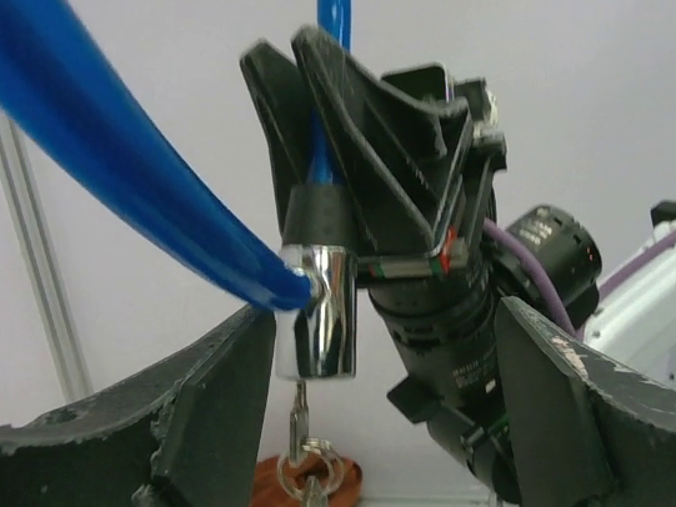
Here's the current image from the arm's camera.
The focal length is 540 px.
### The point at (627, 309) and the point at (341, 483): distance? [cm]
Looks like 55.3 cm.

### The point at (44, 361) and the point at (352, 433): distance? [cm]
Looks like 48.0 cm.

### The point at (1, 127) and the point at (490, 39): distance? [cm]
Looks like 66.4 cm.

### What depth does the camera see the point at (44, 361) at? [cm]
Close to 86.5 cm.

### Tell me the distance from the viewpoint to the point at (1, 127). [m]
0.782 m.

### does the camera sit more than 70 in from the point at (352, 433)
no

